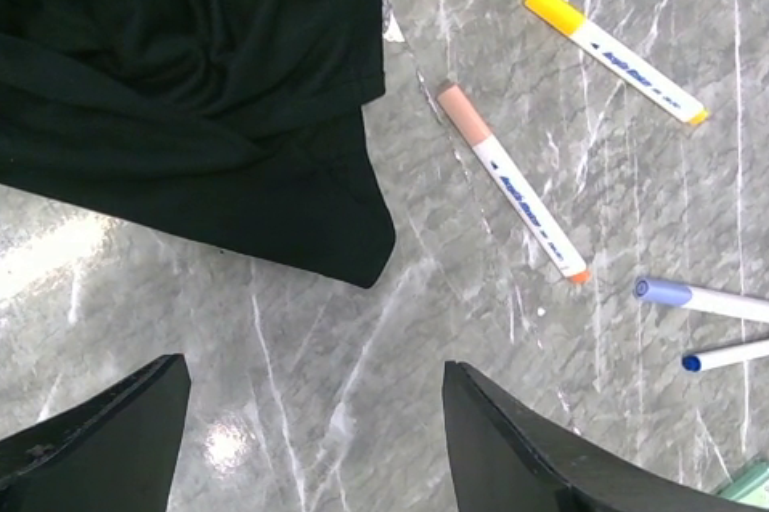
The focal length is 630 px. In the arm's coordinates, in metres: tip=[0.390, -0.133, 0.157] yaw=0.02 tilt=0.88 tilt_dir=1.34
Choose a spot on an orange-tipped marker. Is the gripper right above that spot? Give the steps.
Orange-tipped marker: pixel (511, 190)
Going straight down, the gripper lands at: (237, 324)
Offset right in the picture: about 0.134 m
Offset up in the picture: about 0.066 m
Picture right, in the arm's axes = (cos(yaw), sin(yaw)) = (cos(0.02), sin(0.02)) = (1.000, 0.020)
Picture up, in the arm's axes = (-sin(yaw), cos(yaw)) = (-0.020, 1.000)
Move = offset right * picture right + offset up * picture up = 0.134 * (1.000, 0.020) + 0.066 * (-0.020, 1.000) = (0.133, 0.069) m
Target = tip + move = (0.390, -0.133) + (0.133, 0.069) = (0.523, -0.064) m
Length of the move = sqrt(0.133^2 + 0.069^2) = 0.150 m
Lined up (within 0.02 m)? 0.150 >= 0.02, so no
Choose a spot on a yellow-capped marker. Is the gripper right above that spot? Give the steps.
Yellow-capped marker: pixel (615, 56)
Going straight down, the gripper lands at: (237, 324)
Offset right in the picture: about 0.194 m
Offset up in the picture: about 0.138 m
Picture right, in the arm's axes = (cos(yaw), sin(yaw)) = (cos(0.02), sin(0.02)) = (1.000, 0.020)
Picture up, in the arm's axes = (-sin(yaw), cos(yaw)) = (-0.020, 1.000)
Move = offset right * picture right + offset up * picture up = 0.194 * (1.000, 0.020) + 0.138 * (-0.020, 1.000) = (0.191, 0.142) m
Target = tip + move = (0.390, -0.133) + (0.191, 0.142) = (0.581, 0.009) m
Length of the move = sqrt(0.191^2 + 0.142^2) = 0.238 m
Lined up (within 0.02 m)? 0.238 >= 0.02, so no
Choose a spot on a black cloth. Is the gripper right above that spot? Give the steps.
Black cloth: pixel (117, 53)
Going straight down, the gripper lands at: (237, 324)
Offset right in the picture: about -0.050 m
Offset up in the picture: about 0.104 m
Picture right, in the arm's axes = (cos(yaw), sin(yaw)) = (cos(0.02), sin(0.02)) = (1.000, 0.020)
Picture up, in the arm's axes = (-sin(yaw), cos(yaw)) = (-0.020, 1.000)
Move = offset right * picture right + offset up * picture up = -0.050 * (1.000, 0.020) + 0.104 * (-0.020, 1.000) = (-0.052, 0.103) m
Target = tip + move = (0.390, -0.133) + (-0.052, 0.103) = (0.338, -0.030) m
Length of the move = sqrt((-0.052)^2 + 0.103^2) = 0.115 m
Lined up (within 0.02 m)? 0.115 >= 0.02, so no
